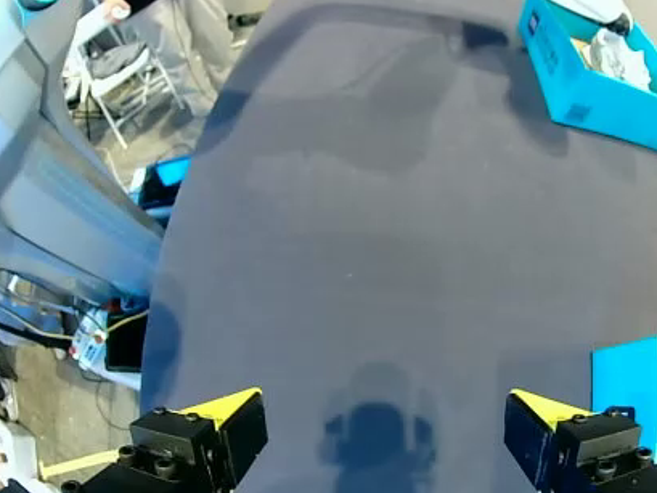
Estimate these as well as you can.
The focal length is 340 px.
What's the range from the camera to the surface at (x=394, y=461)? ~34.0 cm.
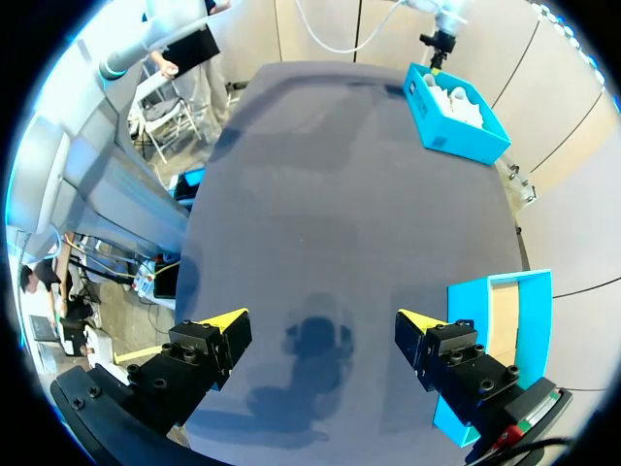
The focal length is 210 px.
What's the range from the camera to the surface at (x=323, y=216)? ~45.3 cm.
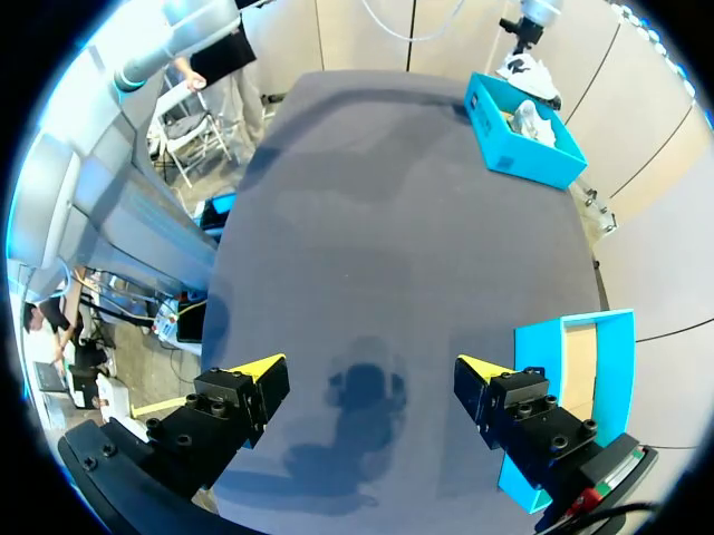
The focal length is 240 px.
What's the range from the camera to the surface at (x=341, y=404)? ~36.6 cm.
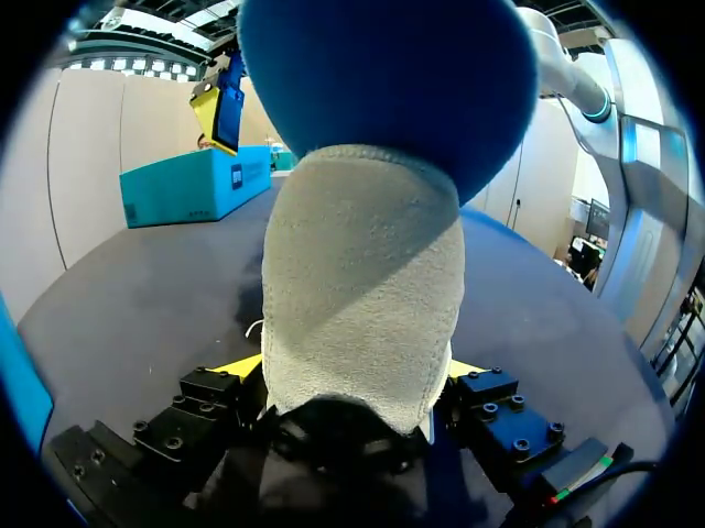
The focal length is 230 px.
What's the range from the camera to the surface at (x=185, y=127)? ~164.0 cm.
